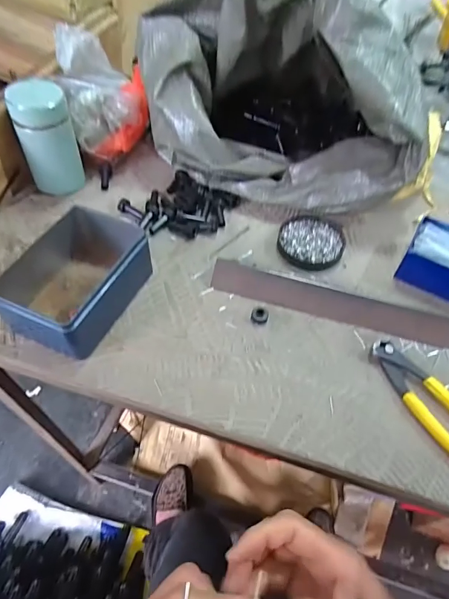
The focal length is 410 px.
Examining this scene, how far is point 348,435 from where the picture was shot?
0.38 m

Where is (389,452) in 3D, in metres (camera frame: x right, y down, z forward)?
(0.158, 0.146, 0.366)

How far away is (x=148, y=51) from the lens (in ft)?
1.79

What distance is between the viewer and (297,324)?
1.509 feet

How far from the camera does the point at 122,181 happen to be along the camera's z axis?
1.972 ft

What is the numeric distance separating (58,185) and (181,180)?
0.16 metres

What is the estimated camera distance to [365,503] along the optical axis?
96.3 cm

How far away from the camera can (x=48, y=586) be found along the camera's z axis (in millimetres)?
801

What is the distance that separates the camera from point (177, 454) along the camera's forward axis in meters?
1.02

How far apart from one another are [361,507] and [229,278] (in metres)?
0.81

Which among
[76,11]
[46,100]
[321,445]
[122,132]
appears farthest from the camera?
[76,11]

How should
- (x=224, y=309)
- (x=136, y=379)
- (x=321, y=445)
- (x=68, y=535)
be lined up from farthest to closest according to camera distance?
(x=68, y=535) > (x=224, y=309) > (x=136, y=379) > (x=321, y=445)

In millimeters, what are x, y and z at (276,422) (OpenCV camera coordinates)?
(51, 120, 382)

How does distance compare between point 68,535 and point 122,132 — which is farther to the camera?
point 68,535

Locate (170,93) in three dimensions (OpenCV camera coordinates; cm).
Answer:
(-6.5, -24.8, 53.6)

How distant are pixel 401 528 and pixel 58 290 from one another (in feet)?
3.58

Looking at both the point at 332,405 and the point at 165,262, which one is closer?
the point at 332,405

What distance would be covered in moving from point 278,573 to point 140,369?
23.5cm

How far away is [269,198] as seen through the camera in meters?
0.55

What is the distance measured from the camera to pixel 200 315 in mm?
458

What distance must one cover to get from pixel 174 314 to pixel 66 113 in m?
0.28

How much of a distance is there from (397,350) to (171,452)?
760 mm

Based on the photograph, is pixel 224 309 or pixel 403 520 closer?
pixel 224 309
